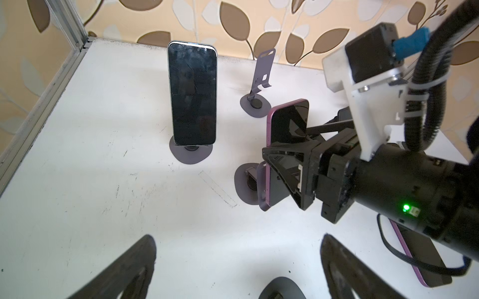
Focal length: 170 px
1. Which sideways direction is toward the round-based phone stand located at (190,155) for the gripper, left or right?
Left
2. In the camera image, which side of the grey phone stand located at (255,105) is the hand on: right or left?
Left
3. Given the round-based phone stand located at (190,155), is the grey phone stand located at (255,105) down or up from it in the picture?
Up
